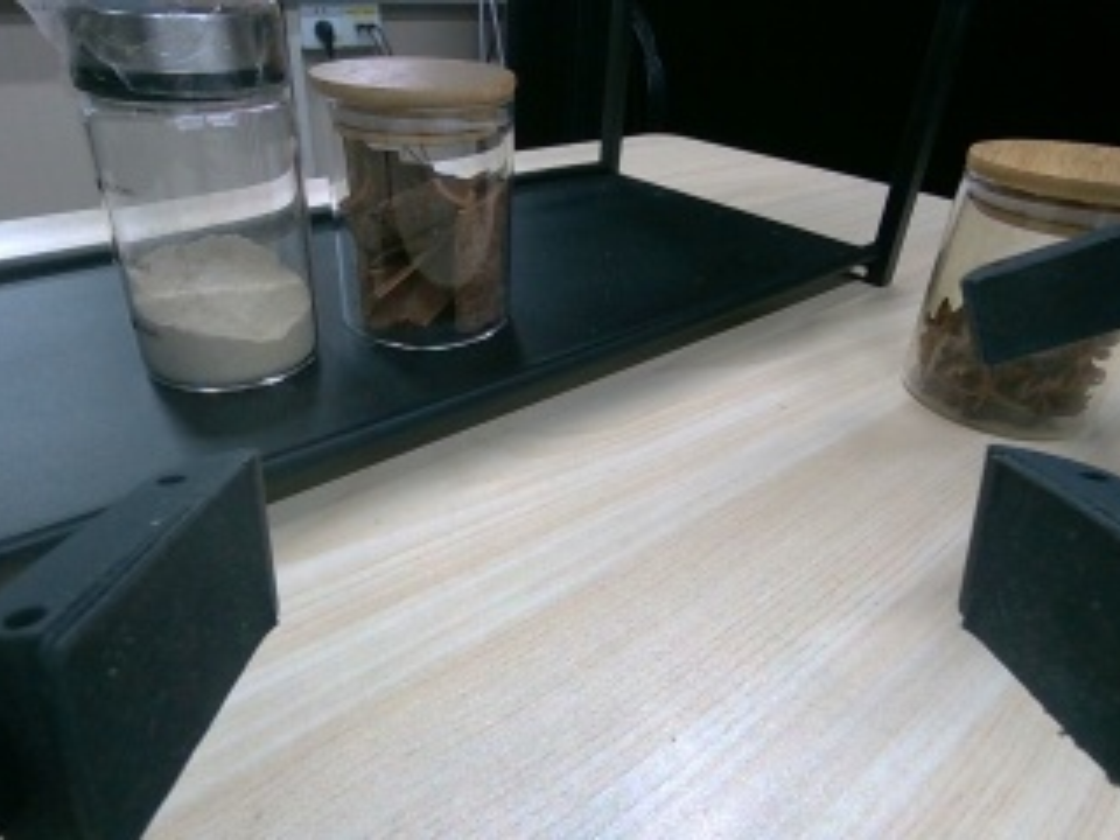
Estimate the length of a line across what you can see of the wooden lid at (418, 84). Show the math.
Actual span ~ 6.1 cm
Edge pixels: (313, 84), (512, 84)
Span in pixels = 512 - 313 = 199 px
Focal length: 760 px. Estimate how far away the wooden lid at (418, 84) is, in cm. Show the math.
Depth = focal length * actual span / span in pixels = 760 * 6.1 / 199 = 23.3 cm
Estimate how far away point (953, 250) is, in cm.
25.2
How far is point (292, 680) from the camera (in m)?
0.159
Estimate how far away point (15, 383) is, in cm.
23.7
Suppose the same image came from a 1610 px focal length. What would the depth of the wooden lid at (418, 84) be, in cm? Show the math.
Depth = focal length * actual span / span in pixels = 1610 * 6.1 / 199 = 49.4 cm
